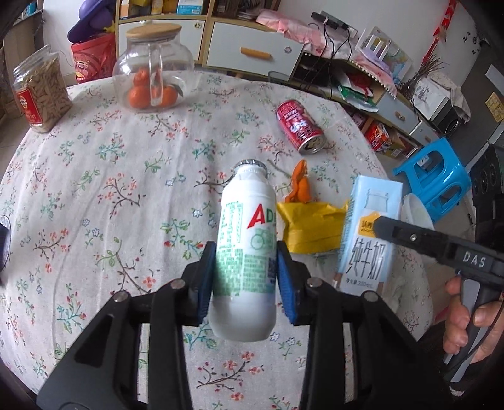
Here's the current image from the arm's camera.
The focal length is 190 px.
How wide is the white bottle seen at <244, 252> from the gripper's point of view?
Approximately 33 millimeters.
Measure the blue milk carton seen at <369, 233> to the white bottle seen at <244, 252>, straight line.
110 millimeters
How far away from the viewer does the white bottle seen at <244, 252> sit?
Its depth is about 97 millimeters.
